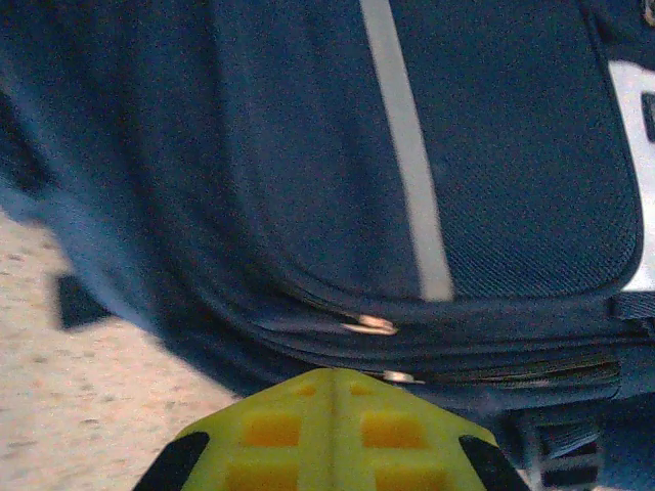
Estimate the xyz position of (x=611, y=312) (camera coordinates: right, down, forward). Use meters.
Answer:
(0.112, 0.027, 0.156)

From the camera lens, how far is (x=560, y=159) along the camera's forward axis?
159mm

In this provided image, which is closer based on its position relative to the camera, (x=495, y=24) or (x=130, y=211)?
(x=130, y=211)

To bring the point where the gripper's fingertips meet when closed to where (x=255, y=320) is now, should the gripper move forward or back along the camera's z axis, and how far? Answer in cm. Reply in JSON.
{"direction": "forward", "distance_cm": 4.0}

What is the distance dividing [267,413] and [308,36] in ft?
0.445

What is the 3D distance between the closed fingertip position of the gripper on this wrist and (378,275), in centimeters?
4.7

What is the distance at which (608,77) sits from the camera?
176 mm

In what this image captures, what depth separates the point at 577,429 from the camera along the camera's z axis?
0.526 feet

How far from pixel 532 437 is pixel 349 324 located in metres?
0.092

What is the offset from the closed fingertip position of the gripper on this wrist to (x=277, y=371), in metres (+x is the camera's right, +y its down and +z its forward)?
(-0.019, 0.010, 0.047)

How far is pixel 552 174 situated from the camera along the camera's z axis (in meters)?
0.156

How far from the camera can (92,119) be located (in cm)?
14.0

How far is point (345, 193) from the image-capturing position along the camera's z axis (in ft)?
0.449

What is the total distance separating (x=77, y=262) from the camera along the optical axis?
0.515 ft

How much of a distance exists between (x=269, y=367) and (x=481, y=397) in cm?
8.1

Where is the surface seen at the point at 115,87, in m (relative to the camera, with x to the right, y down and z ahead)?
(-0.078, -0.058, 0.144)

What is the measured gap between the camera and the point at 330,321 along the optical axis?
13.2cm

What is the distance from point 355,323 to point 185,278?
0.198ft

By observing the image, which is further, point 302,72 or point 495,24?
point 495,24

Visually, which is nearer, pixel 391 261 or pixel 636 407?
pixel 391 261

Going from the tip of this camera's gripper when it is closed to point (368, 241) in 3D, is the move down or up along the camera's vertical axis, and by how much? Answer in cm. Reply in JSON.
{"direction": "up", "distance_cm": 3.5}

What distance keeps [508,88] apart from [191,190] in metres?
0.133

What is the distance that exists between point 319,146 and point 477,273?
70 millimetres

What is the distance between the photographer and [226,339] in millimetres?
141

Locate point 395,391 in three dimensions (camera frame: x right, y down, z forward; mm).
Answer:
(13, 29, 78)
